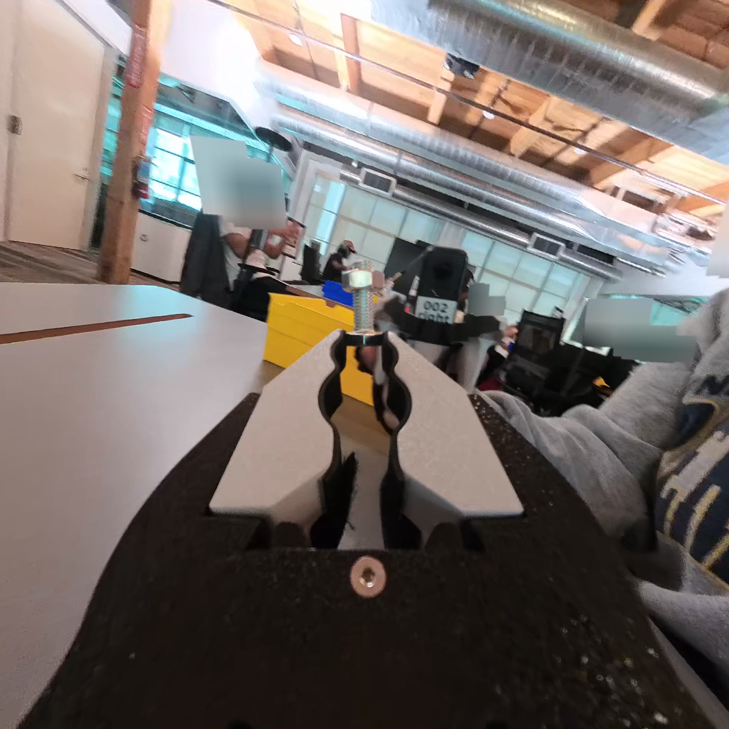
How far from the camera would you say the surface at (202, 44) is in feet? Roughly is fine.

12

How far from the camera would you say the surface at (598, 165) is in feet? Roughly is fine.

13

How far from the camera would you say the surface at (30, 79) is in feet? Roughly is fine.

10

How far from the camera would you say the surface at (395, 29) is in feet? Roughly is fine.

8

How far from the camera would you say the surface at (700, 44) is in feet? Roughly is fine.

8

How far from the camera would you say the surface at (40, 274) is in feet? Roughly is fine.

8

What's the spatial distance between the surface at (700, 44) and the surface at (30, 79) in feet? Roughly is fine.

19

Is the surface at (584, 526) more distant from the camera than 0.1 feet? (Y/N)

Y

